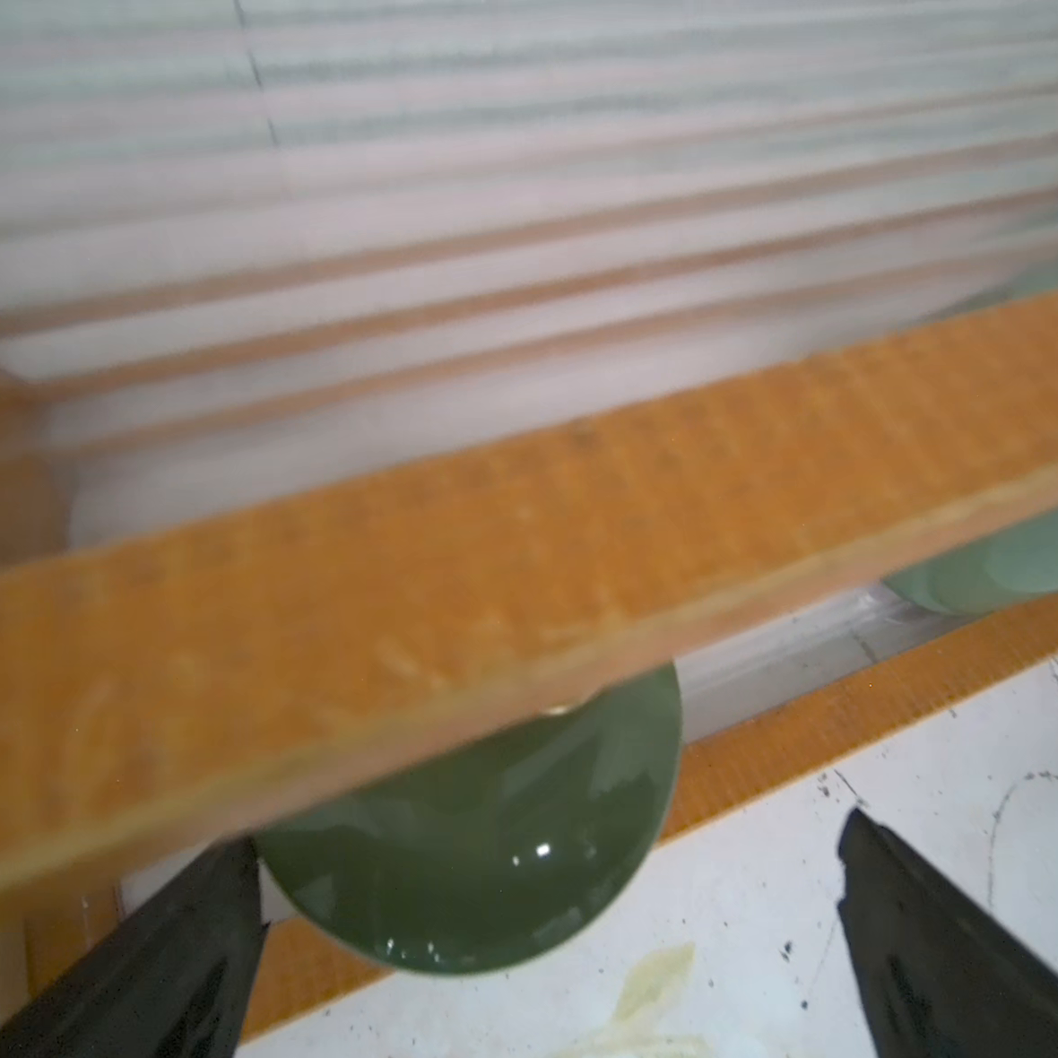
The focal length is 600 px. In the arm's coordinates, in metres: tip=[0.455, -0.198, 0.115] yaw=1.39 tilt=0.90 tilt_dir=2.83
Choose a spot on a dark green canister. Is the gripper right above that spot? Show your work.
Dark green canister: at (481, 839)
Spot straight below the gripper: (556, 864)
Offset right in the picture ~ -0.013 m
Offset up in the picture ~ 0.004 m
Picture right, in the arm's axes = (cos(yaw), sin(yaw)) = (cos(1.39), sin(1.39)) = (0.180, 0.984)
Picture up, in the arm's axes = (-sin(yaw), cos(yaw)) = (-0.984, 0.180)
Move = offset right * picture right + offset up * picture up = -0.013 * (0.180, 0.984) + 0.004 * (-0.984, 0.180) = (-0.006, -0.012) m
Goal = tip + move = (0.455, -0.198) + (-0.006, -0.012) = (0.449, -0.210) m
Length of the move = sqrt((-0.006)**2 + (-0.012)**2) = 0.013 m
Lined up (within 0.02 m)? 0.013 < 0.02, so yes
